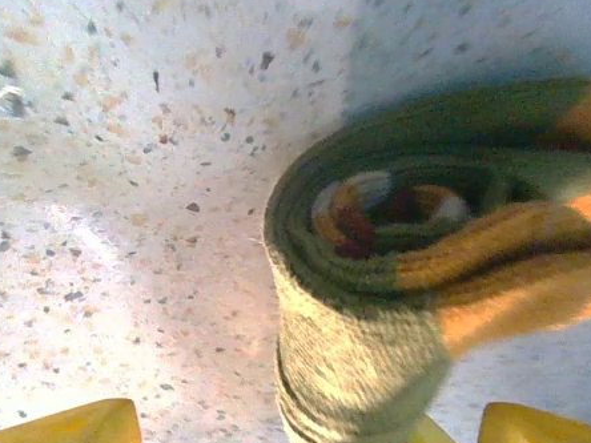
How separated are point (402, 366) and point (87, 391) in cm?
9.3

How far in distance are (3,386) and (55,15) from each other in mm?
94

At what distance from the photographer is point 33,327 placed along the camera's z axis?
12.0cm

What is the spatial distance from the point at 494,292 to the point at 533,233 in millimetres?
14

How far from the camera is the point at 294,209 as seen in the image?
10.4 cm

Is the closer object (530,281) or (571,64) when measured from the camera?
(530,281)

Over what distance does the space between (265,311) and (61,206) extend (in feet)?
0.21

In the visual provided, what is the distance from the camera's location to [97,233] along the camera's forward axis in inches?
4.35

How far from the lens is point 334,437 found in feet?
0.37

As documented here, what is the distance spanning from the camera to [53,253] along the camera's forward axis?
110mm

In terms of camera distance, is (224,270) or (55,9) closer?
(55,9)

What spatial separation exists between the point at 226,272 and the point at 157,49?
5.8 centimetres

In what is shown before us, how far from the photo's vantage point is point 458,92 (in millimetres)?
120

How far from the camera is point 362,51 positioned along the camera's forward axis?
0.10 metres

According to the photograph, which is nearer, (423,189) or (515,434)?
(515,434)

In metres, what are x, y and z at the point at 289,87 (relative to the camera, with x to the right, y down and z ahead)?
(-0.001, -0.027, 0.105)

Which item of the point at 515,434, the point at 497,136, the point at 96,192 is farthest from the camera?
the point at 497,136

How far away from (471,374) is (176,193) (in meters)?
0.16

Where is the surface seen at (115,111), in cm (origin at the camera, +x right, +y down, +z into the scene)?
(-3.3, -2.0, 9.5)

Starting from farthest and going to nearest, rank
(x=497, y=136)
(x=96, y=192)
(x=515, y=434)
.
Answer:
(x=497, y=136) > (x=96, y=192) > (x=515, y=434)

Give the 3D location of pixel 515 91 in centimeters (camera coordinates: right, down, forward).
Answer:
(5.1, -3.0, 12.0)

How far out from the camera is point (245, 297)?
0.456 ft

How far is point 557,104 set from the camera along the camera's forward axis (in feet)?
0.40
